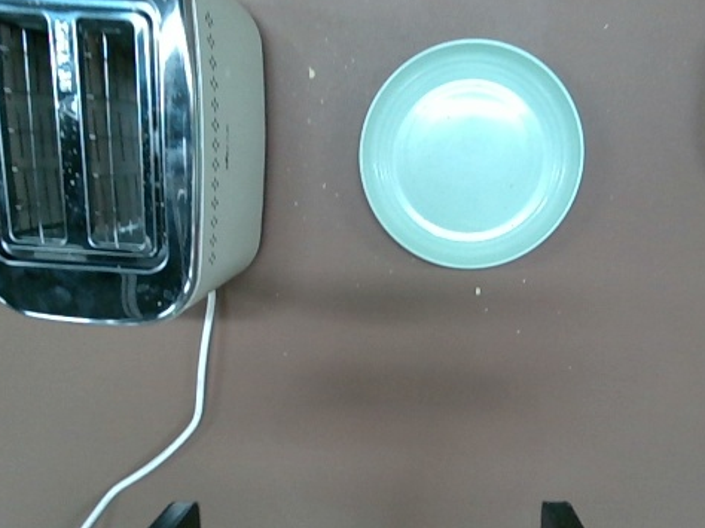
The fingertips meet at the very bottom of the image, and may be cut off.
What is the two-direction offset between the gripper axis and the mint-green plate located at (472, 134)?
right by 6.7 cm, then up by 17.7 cm
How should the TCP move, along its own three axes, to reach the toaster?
left by 18.7 cm, then up by 19.0 cm, then forward by 22.3 cm
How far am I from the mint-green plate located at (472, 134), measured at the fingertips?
42.0 cm
